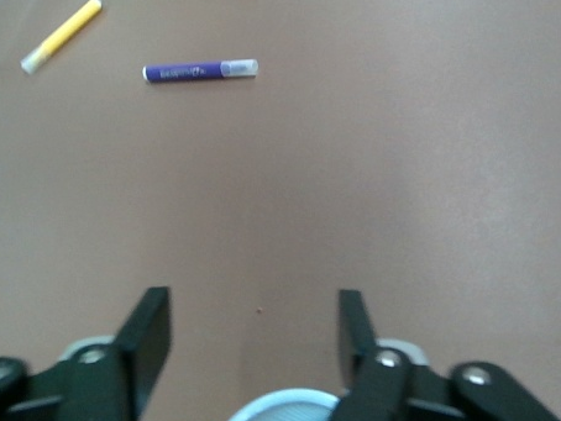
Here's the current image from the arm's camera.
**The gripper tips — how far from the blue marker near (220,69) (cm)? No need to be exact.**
35

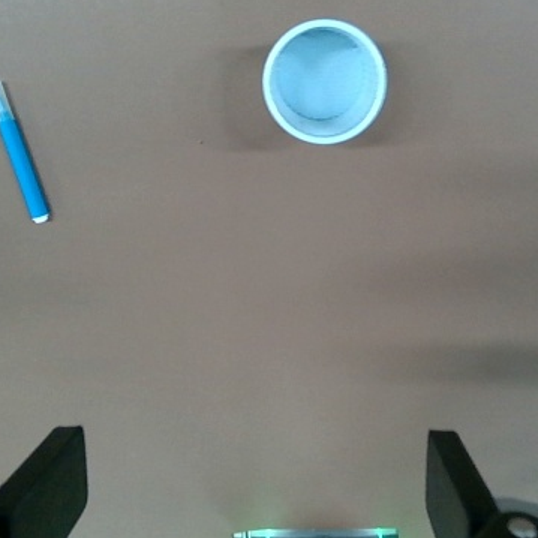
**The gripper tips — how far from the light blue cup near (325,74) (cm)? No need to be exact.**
41

